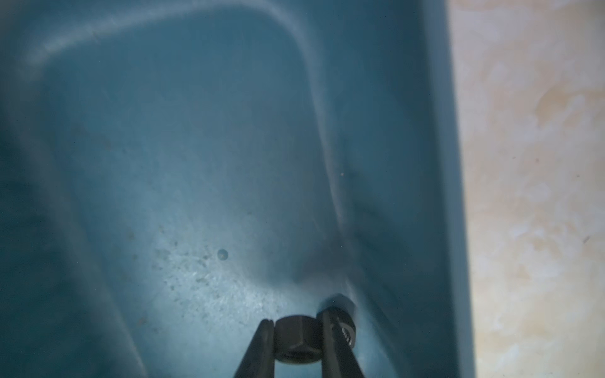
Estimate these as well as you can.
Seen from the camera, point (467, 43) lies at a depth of 4.1in.
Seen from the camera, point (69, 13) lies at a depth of 3.4in.
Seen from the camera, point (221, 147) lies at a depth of 4.1in.
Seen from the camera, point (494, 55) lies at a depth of 4.2in.
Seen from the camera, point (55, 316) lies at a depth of 3.8in.
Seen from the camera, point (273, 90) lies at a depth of 4.0in.
